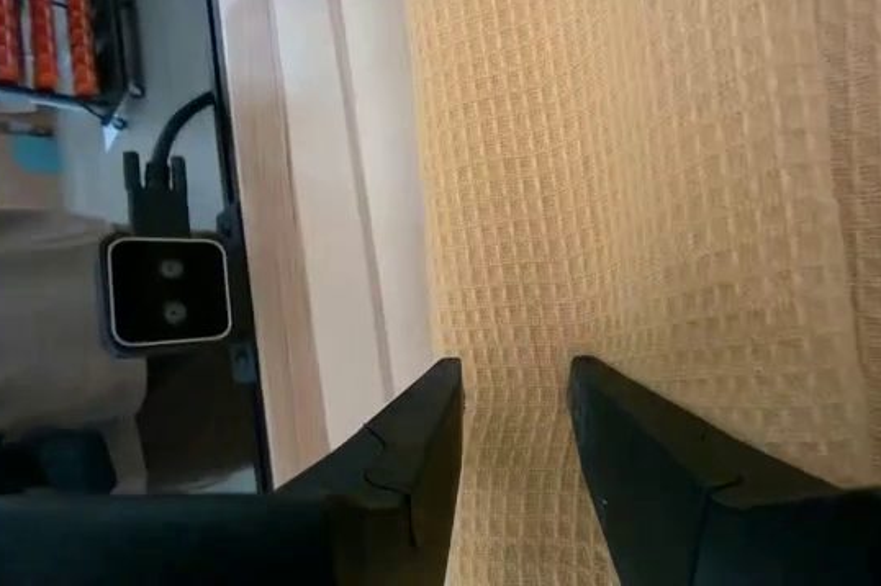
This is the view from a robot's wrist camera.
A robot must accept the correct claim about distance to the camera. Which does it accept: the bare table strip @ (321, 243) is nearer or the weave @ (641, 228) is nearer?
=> the weave is nearer
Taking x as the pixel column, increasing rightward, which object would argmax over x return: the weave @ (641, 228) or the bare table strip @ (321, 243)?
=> the weave
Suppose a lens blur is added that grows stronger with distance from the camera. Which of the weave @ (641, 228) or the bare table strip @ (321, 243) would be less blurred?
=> the weave
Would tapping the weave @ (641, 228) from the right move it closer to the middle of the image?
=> yes
